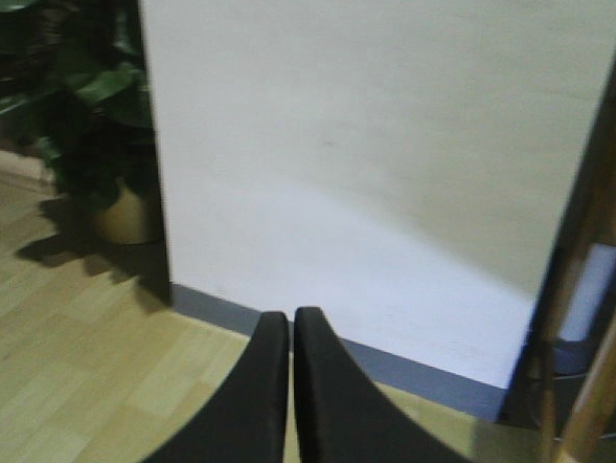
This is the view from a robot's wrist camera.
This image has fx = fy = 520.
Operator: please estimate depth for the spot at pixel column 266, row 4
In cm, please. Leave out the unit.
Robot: 98.5
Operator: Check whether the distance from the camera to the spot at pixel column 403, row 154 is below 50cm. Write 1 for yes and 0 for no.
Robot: 0
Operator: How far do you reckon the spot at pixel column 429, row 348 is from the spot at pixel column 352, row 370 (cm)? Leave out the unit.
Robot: 121.0
